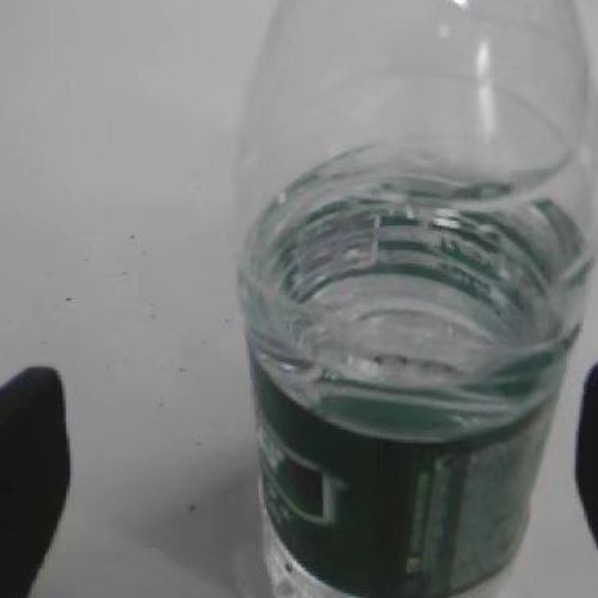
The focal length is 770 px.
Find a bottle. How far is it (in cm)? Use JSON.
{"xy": [406, 455], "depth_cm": 12.6}
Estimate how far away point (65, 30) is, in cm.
41.0
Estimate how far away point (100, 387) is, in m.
0.228
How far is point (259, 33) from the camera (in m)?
0.399
